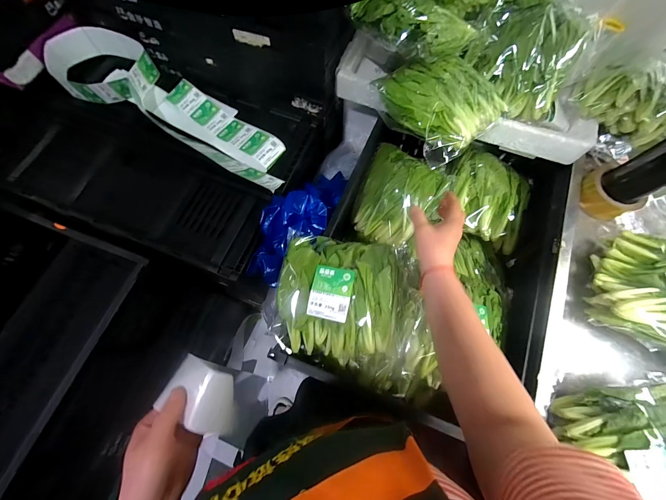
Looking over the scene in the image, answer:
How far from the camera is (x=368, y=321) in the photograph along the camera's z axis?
419 millimetres

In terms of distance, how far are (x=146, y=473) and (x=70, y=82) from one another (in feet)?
2.527

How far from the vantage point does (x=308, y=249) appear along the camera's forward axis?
0.456 metres

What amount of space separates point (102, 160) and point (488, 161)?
2.698 feet

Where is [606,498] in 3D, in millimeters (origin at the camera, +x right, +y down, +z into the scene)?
(185, 168, 190)

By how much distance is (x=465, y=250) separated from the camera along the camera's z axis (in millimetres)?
598

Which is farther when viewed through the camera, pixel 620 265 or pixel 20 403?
pixel 20 403

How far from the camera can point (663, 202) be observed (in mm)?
474

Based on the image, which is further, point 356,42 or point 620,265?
point 356,42

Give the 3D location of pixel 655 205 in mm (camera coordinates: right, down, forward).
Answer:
(556, -77, 485)

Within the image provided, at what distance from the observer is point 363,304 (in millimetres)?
419

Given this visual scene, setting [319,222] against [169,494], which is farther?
[319,222]

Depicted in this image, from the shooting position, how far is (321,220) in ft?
1.715

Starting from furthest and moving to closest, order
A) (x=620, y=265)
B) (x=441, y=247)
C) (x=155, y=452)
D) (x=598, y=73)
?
(x=598, y=73), (x=620, y=265), (x=441, y=247), (x=155, y=452)

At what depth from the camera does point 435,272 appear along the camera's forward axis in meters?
0.383

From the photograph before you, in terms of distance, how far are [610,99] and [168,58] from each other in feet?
2.903

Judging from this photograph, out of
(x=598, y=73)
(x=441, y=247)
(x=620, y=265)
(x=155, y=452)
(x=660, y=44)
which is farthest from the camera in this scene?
(x=660, y=44)

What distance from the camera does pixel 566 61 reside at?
0.491 metres

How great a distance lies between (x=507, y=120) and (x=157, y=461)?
2.357 feet

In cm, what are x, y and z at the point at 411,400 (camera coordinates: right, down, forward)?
(16.0, 30.6, 57.2)

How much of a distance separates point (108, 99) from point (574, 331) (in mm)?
1103

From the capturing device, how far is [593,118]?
0.519 metres

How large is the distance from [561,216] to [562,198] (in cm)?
4.1
